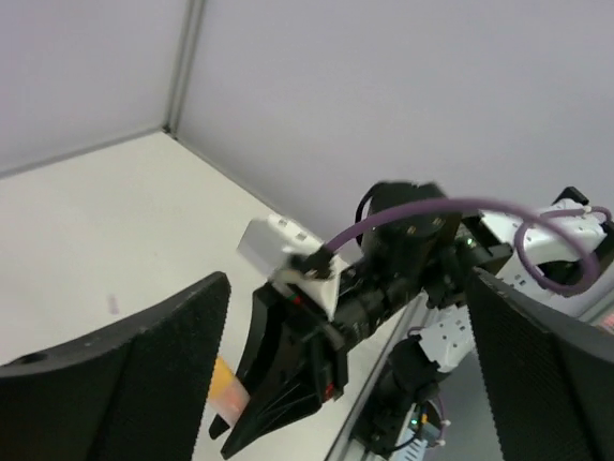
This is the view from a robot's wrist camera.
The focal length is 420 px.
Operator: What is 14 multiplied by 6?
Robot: 14 multiplied by 6 is 84.
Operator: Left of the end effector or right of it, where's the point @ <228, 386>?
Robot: left
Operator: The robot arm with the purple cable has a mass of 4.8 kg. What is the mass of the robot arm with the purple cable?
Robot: The robot arm has a mass of 4.8 kg.
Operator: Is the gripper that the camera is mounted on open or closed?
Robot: It is open.
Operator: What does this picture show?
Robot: A black and white robotic hand with a purple cable reaches over a white surface near a small yellow and pinkish object, seen between two dark gripper fingers.
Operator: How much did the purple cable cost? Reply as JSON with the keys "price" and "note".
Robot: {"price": null, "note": "The price can't be told from the photo."}
